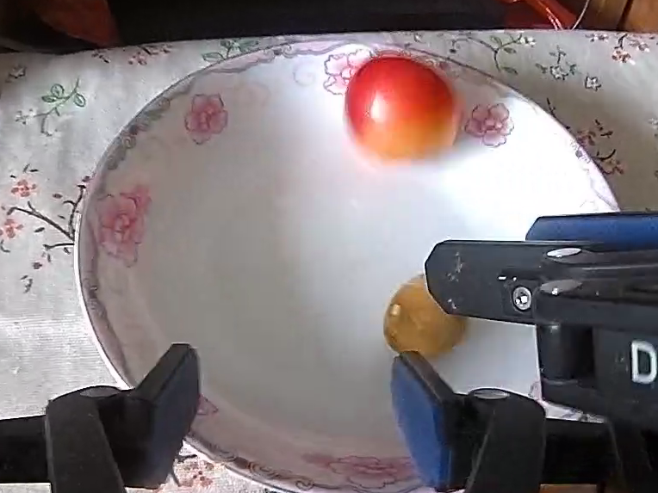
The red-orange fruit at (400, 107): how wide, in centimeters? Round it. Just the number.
4
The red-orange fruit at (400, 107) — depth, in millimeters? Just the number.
233
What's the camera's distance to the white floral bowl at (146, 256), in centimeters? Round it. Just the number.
21
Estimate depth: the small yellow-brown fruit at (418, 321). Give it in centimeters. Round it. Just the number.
19
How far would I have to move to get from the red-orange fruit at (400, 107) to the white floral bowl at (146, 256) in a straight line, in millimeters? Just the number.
105
